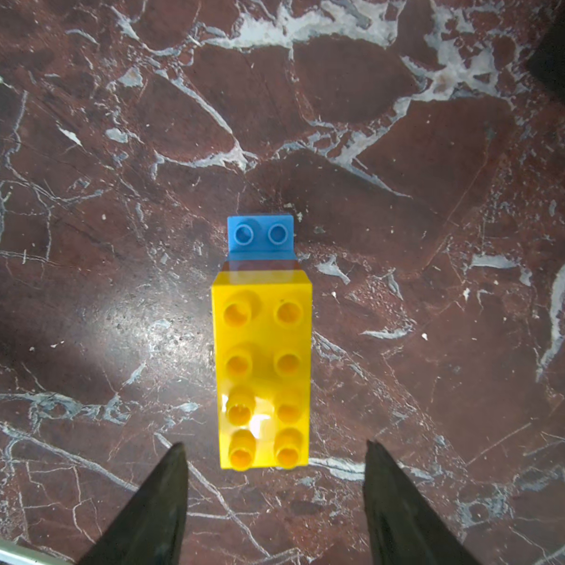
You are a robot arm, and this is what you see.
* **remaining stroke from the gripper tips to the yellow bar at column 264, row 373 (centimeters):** 1.7
